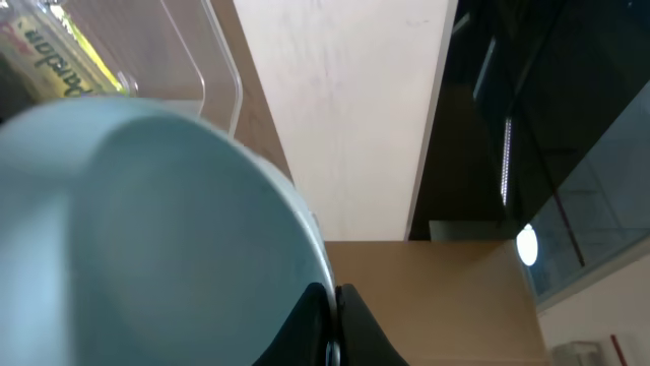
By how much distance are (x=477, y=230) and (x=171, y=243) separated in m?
1.31

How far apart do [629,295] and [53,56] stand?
2089 mm

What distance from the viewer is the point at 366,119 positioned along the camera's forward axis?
73.9 centimetres

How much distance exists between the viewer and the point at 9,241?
11.8 centimetres

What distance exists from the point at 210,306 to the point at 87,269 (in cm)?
5.2

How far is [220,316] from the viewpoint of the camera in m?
0.14

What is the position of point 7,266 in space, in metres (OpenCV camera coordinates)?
(-0.116, 0.030, 0.119)

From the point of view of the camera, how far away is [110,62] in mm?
272

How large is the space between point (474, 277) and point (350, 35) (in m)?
0.97

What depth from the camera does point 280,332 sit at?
0.07 meters

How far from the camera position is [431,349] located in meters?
1.06

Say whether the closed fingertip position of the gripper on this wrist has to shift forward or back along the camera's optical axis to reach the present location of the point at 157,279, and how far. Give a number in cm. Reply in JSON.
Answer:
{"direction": "forward", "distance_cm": 4.5}

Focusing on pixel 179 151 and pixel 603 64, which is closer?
pixel 179 151

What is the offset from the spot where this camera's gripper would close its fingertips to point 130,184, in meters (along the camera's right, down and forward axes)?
(-0.077, -0.033, 0.035)

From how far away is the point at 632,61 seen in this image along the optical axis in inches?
30.79

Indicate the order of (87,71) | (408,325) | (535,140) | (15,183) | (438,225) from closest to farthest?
1. (15,183)
2. (87,71)
3. (535,140)
4. (408,325)
5. (438,225)

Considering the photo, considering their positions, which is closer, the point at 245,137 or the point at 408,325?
the point at 245,137

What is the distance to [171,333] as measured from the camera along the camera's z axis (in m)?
0.14

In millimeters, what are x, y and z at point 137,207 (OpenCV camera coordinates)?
(-77, 10, 133)

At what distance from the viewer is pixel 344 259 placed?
1.27 metres

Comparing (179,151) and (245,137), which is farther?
(245,137)

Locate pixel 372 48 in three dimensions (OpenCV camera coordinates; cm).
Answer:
(7.9, -24.2, 58.7)

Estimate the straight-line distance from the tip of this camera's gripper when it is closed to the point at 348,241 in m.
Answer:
1.24

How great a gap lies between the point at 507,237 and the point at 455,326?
0.41 meters

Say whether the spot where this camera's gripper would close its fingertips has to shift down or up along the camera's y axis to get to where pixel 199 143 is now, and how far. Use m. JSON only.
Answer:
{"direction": "up", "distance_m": 0.049}

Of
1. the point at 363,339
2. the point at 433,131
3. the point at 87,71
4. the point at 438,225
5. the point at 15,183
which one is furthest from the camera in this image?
the point at 438,225

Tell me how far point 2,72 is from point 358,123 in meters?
0.63
